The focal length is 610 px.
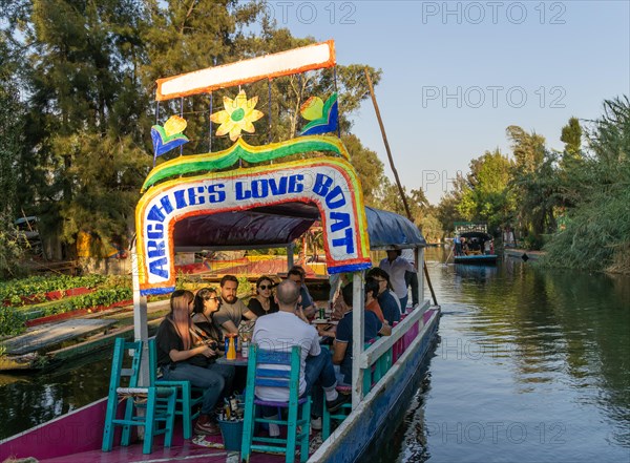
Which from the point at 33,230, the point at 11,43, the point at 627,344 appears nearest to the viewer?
the point at 627,344

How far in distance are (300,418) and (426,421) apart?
3826 mm

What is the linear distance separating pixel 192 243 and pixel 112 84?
25.8m

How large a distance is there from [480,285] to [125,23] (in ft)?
77.7

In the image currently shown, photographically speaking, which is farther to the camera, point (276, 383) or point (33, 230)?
point (33, 230)

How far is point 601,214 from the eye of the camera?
1307 inches

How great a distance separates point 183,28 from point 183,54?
9.92 feet

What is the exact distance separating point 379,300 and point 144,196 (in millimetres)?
3913

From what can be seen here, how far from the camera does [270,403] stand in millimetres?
5781

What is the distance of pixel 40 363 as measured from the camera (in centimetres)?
1205

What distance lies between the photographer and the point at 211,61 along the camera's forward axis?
115 feet

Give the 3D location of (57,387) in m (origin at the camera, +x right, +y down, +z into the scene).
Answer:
(-4.81, 2.92, 11.33)

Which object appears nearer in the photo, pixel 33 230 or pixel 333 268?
pixel 333 268

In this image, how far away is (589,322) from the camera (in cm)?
1809

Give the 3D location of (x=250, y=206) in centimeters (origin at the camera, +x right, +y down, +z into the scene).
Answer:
(-73, -29, 689)

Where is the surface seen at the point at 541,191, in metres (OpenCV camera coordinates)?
(17.31, -3.05, 46.47)

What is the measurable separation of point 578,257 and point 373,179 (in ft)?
97.6

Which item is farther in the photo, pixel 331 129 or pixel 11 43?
pixel 11 43

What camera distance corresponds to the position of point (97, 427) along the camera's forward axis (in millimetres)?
6719

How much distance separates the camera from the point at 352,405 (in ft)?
22.6

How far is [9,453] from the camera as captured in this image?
560cm

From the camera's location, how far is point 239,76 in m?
7.31

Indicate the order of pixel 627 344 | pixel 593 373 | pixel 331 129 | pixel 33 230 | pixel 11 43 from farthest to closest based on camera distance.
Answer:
pixel 33 230 → pixel 11 43 → pixel 627 344 → pixel 593 373 → pixel 331 129
